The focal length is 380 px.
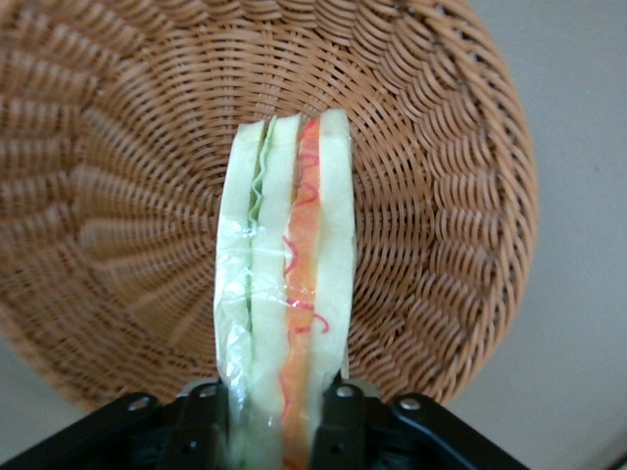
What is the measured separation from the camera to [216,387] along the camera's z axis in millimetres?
121

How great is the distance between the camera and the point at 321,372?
0.404ft

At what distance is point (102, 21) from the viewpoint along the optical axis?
0.18m

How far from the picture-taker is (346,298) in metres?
0.13

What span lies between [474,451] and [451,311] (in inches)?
5.05

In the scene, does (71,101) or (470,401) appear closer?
(71,101)

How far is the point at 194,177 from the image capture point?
222mm

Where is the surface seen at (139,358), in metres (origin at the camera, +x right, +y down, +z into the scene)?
(-0.117, 0.078, 0.250)

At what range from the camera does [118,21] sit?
18.5cm

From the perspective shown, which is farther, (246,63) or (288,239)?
(246,63)

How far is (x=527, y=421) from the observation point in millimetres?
279

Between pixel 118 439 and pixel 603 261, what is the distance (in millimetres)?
274

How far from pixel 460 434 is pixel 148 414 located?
8.5cm

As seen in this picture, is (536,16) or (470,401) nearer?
(536,16)

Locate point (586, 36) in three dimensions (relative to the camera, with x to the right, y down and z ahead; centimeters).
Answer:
(14.2, -10.7, 19.9)

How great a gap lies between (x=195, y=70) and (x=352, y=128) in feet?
0.30

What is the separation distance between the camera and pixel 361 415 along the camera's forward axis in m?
0.10

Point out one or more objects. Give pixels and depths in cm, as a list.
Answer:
- basket [442, 215]: 21.5 cm
- sandwich [286, 285]: 12.6 cm
